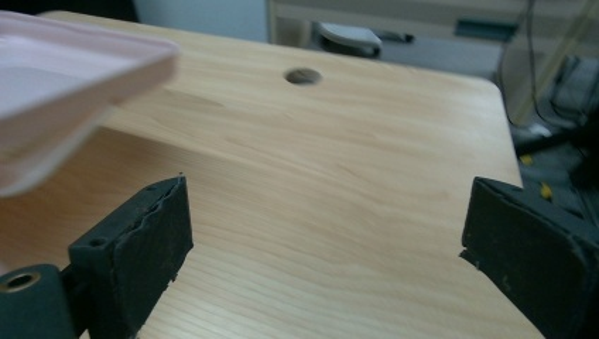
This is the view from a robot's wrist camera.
- At what distance from the camera does the spot at x=324, y=312 appear, in mm? Just the number.
= 191
- At what distance from the camera does the spot at x=62, y=27 appear, in mm? Just the number.
= 270
- At what distance from the camera does the spot at x=524, y=164 appear, in mm? Just the number.
= 1171
- At what distance from the camera does the spot at x=536, y=30 appear, in mm? Just the number.
= 1127
